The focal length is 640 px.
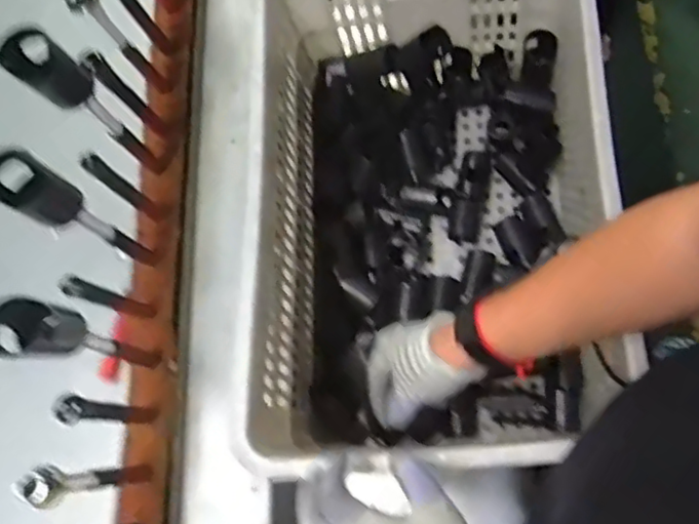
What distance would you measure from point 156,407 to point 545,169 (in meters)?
0.564

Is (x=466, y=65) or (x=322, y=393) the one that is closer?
(x=322, y=393)

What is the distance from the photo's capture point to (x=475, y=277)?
0.813 meters

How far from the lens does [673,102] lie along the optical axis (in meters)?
1.665

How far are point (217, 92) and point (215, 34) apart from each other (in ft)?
0.272

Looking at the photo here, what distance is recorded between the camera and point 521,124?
85.0 cm

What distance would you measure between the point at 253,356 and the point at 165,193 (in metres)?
0.225

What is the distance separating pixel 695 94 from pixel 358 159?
1.270 metres

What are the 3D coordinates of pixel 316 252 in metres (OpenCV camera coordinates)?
(-0.036, -0.011, 0.796)

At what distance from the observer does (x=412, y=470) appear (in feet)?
1.597

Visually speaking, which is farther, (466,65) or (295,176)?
(466,65)

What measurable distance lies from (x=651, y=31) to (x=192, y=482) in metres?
1.735

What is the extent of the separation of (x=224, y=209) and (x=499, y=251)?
0.351 m

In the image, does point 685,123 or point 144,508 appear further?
point 685,123

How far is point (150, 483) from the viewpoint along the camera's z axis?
0.658m

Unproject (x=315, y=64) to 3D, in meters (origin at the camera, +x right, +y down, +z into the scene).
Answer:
(-0.041, -0.259, 0.851)

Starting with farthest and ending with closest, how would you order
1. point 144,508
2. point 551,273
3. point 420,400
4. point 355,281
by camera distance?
1. point 355,281
2. point 144,508
3. point 420,400
4. point 551,273

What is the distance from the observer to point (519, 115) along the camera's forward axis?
83.7cm

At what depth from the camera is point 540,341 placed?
50.4cm

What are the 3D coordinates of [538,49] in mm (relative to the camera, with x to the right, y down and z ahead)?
(245, -275, 803)

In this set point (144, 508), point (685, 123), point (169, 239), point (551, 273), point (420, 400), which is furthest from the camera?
point (685, 123)

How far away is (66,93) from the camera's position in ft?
1.879

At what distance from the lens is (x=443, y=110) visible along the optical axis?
89.9cm
